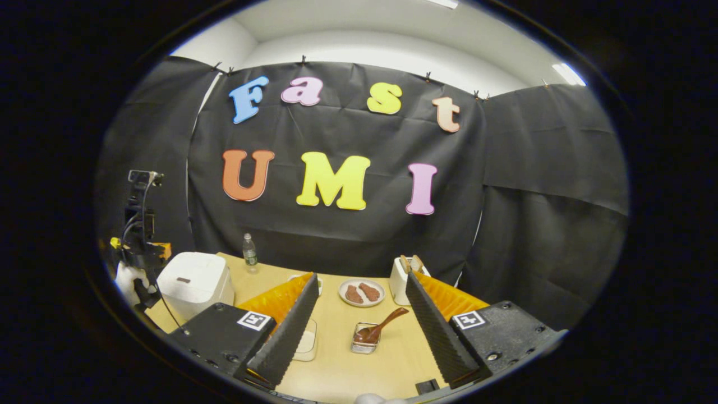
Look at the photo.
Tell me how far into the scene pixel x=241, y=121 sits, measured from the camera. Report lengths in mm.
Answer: The depth is 736 millimetres.
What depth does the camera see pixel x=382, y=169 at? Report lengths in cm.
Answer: The depth is 93 centimetres.
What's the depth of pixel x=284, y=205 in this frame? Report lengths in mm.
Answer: Pixel x=284, y=205 sits about 869 millimetres away.
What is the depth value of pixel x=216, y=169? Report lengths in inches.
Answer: Approximately 29 inches.
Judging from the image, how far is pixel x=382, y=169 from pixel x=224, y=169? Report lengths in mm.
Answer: 858 millimetres or so.
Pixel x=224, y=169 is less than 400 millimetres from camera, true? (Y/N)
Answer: N
